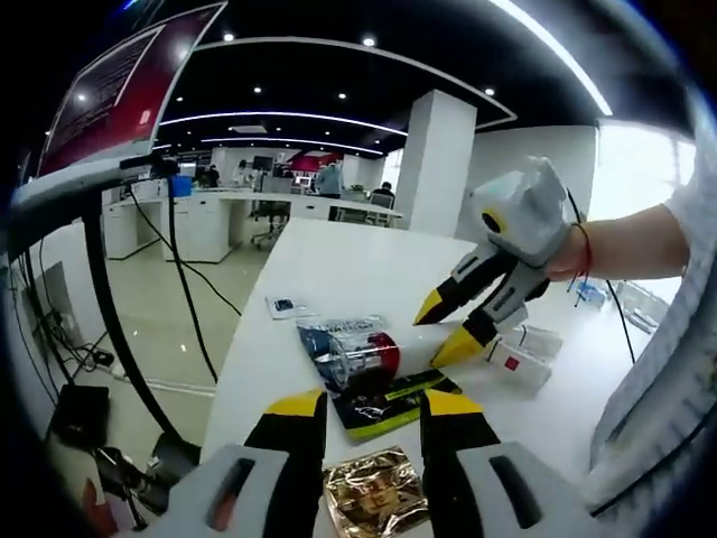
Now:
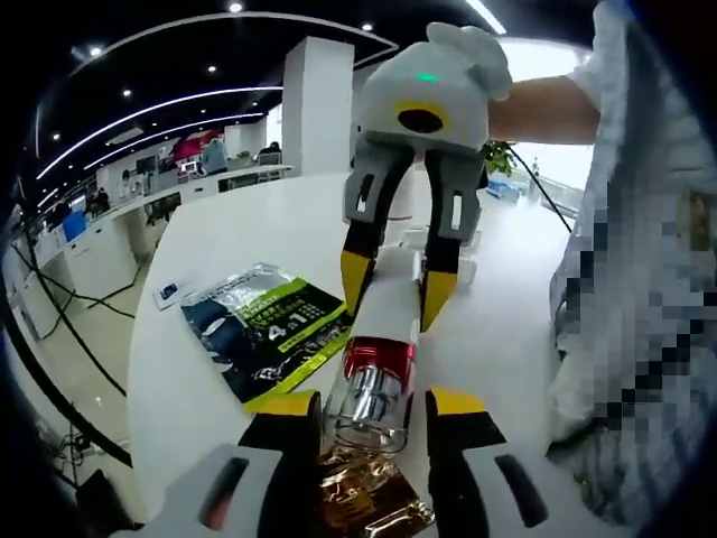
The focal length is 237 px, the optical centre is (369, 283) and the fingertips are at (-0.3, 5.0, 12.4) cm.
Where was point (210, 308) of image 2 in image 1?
[325, 339]
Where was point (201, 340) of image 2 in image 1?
[315, 363]
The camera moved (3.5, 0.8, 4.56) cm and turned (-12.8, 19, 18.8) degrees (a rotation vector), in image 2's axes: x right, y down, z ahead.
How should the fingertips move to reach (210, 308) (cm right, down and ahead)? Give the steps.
Match in image 1: (325, 339)
Lens distortion: too large to triangulate
Depth by eye ≈ 18.1 cm
Right of the camera ≈ -14.6 cm
Down from the camera ≈ 2.3 cm
From the fingertips = (right, down, depth) − fingertips = (-14.6, 2.3, 18.1) − (-0.3, 5.0, 12.4) = (-14.3, -2.7, 5.7) cm
Would closing now pinch that exact spot? no
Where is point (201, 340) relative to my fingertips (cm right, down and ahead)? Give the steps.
Match in image 1: (315, 363)
Lens distortion: too large to triangulate
Depth by eye ≈ 14.8 cm
Right of the camera ≈ -13.2 cm
Down from the camera ≈ 4.4 cm
From the fingertips = (right, down, depth) − fingertips = (-13.2, 4.4, 14.8) − (-0.3, 5.0, 12.4) = (-12.9, -0.6, 2.4) cm
Would closing now pinch that exact spot? no
